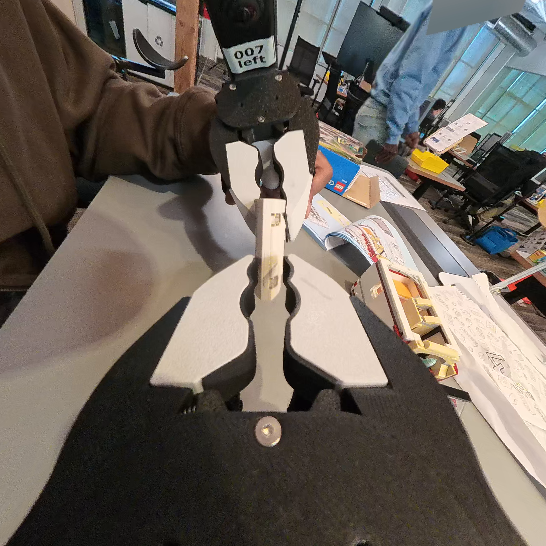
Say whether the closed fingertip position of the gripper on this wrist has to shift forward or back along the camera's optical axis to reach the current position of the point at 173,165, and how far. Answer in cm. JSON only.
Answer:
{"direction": "forward", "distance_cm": 17.1}

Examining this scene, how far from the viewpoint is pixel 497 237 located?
124.98 inches

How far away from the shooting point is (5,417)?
14.0cm

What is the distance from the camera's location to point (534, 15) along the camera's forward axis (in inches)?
160.74

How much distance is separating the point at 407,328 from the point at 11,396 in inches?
11.94

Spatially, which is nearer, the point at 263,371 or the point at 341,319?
the point at 341,319

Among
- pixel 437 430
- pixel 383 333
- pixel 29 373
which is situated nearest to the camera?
pixel 437 430

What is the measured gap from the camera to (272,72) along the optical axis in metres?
0.198

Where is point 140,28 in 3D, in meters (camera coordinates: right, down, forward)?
(-1.569, -2.904, 2.716)

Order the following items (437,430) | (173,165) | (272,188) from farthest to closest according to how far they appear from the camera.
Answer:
(173,165) → (272,188) → (437,430)

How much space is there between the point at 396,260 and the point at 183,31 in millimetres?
2981

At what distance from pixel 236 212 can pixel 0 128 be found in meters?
0.239

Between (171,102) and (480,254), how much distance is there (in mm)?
4129

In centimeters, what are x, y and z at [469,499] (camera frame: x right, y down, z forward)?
(3.7, 4.3, 4.4)

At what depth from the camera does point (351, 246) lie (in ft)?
1.357

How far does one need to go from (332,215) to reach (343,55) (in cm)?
571.1

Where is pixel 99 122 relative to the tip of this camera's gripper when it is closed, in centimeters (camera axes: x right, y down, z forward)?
(-21.4, -17.7, 13.9)

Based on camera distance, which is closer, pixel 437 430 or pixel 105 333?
pixel 437 430

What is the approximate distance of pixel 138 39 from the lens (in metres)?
0.472

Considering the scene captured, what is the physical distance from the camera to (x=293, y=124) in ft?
0.630

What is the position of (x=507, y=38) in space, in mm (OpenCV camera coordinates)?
(5070, -5070, 4947)

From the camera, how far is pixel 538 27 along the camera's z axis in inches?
168.94

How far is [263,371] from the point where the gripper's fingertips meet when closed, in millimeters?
121

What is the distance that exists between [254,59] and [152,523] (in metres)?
0.261

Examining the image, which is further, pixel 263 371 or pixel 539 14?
pixel 539 14

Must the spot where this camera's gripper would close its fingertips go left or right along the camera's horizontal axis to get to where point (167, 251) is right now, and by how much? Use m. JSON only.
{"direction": "left", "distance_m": 0.121}

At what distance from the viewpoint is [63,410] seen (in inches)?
5.93
